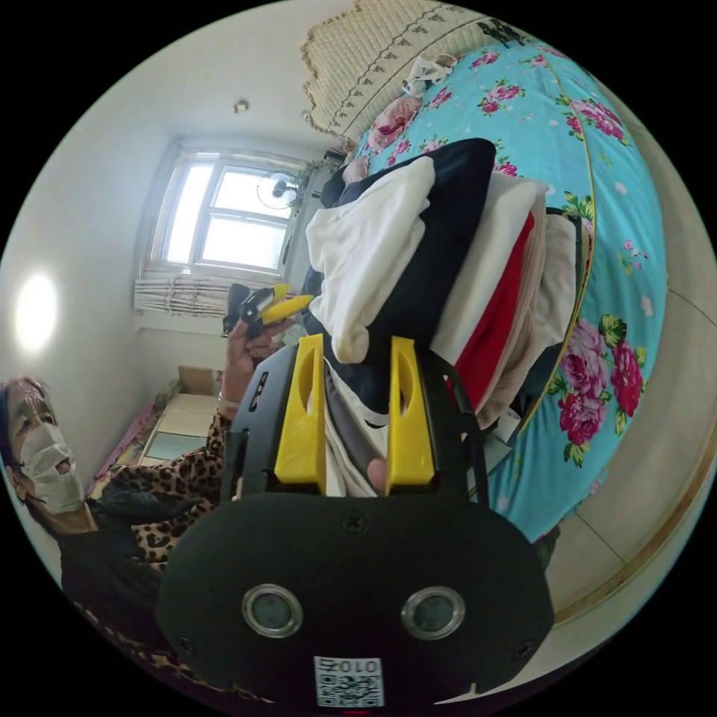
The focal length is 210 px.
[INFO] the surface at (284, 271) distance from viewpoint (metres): 2.38
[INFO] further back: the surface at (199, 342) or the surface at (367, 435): surface at (199, 342)
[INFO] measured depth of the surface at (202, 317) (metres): 2.13
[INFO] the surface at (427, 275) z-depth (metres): 0.14
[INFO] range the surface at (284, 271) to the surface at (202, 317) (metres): 1.18
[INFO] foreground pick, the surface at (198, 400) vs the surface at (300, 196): surface at (300, 196)
